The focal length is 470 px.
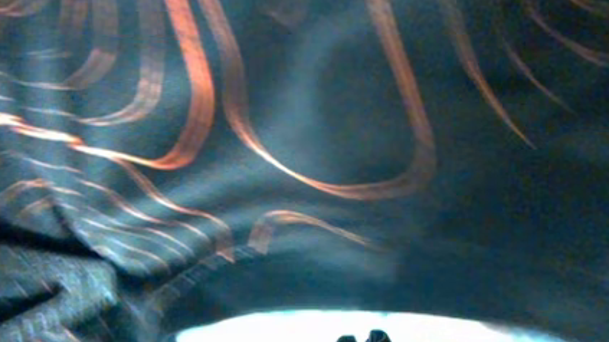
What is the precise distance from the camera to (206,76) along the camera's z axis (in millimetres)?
156

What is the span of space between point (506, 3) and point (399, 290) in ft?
0.28

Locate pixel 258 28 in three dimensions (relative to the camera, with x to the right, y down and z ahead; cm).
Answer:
(-1.3, -4.3, 14.5)

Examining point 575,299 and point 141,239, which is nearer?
point 575,299

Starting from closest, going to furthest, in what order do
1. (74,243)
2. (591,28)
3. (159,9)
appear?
(591,28), (159,9), (74,243)

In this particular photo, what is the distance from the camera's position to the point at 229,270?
0.16 metres

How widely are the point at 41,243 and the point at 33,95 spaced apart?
0.06m

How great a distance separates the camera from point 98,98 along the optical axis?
0.18 meters

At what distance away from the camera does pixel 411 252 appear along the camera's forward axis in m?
0.14

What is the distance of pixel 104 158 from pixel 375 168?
0.10 m

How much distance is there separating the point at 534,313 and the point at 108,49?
163 mm

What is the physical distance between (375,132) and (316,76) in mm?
24

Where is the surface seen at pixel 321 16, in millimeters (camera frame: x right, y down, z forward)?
(5, -44, 135)

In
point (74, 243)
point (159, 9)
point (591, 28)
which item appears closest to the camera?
point (591, 28)

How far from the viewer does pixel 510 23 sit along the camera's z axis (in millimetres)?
115

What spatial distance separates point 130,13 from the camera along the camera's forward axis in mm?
166

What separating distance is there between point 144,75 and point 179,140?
25mm

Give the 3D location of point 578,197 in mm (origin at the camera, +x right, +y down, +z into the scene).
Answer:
(71, 7, 113)

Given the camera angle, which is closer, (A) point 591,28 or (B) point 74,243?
(A) point 591,28

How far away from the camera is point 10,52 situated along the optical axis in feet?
0.64

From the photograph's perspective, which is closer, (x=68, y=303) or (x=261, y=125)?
(x=261, y=125)

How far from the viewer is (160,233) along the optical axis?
17.3cm

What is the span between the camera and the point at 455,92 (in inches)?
4.84
